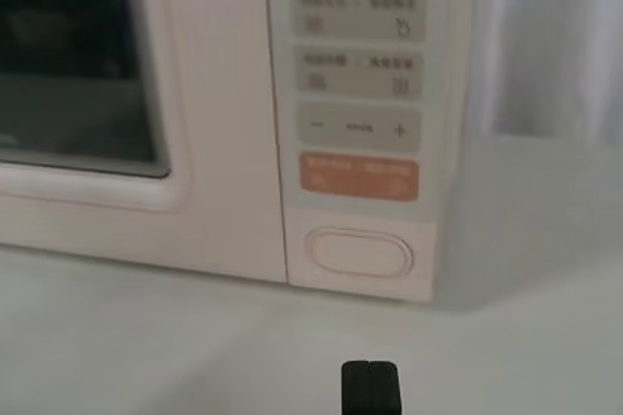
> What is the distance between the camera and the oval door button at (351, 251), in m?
0.315
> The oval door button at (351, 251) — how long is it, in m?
0.056
